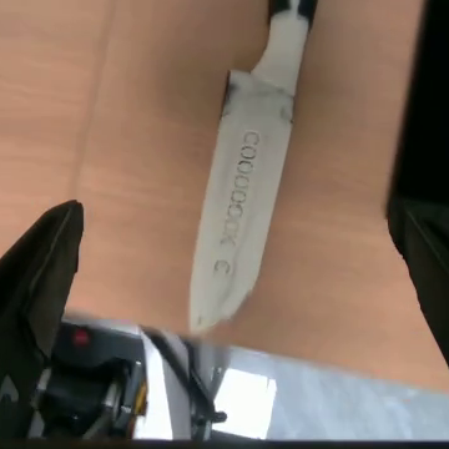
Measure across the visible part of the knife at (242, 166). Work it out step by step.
Actual span ~ 4.6 cm
Edge pixels: (212, 160), (281, 174)
Span in pixels = sqrt((281 - 212)**2 + (174 - 160)**2) = 70 px
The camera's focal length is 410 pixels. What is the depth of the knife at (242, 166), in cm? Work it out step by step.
Depth = focal length * actual span / span in pixels = 410 * 4.6 / 70 = 26.9 cm
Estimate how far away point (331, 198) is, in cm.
27.6
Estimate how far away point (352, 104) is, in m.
0.278
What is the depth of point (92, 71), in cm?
28.8
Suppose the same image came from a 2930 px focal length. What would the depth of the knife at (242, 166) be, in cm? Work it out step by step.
Depth = focal length * actual span / span in pixels = 2930 * 4.6 / 70 = 192.5 cm
